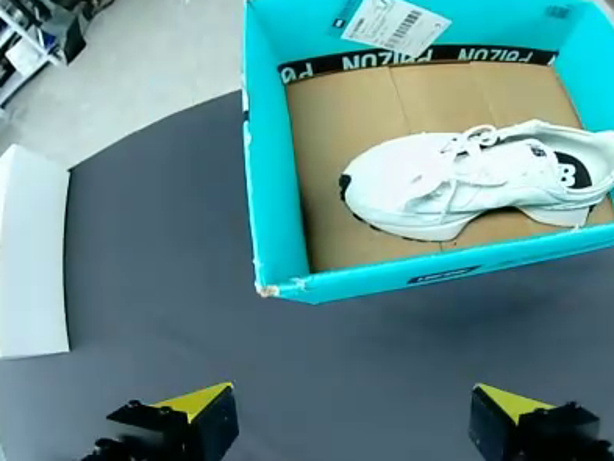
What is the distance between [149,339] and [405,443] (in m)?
0.33

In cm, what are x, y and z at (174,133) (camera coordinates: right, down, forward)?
(-19.4, -14.3, 43.6)

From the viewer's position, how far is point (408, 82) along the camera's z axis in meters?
0.38

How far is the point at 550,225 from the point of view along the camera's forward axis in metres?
0.30

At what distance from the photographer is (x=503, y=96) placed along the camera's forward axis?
0.35 meters

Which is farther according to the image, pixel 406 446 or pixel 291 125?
pixel 291 125

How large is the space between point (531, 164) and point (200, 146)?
0.39 metres

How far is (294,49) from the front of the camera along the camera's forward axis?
344mm

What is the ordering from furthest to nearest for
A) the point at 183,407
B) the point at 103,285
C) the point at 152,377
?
the point at 103,285
the point at 152,377
the point at 183,407

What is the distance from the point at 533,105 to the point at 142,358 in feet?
1.99

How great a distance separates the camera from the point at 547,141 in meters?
0.26

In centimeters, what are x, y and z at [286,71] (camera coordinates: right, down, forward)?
(-3.1, -20.1, 38.0)

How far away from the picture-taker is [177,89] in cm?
57.7

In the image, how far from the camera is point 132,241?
404mm

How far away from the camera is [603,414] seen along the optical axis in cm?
22.5

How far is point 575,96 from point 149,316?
2.085 ft

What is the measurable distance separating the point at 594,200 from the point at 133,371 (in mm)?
570

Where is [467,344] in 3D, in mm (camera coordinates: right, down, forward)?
(163, 115, 291)

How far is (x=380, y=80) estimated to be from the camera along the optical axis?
0.38 meters

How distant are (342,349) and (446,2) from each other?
392 mm

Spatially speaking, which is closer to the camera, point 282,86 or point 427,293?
point 427,293

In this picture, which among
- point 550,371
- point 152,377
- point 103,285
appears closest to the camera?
point 550,371

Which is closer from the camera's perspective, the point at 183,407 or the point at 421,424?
the point at 183,407
